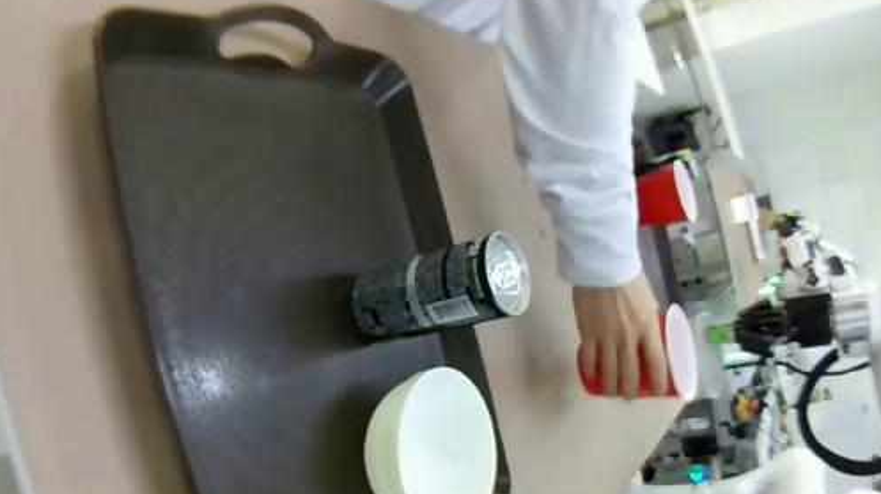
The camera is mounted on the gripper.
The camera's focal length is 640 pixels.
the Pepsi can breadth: 4.6 centimeters
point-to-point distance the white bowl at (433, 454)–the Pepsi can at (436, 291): 10.4 centimeters
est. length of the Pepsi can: 11.8 centimeters
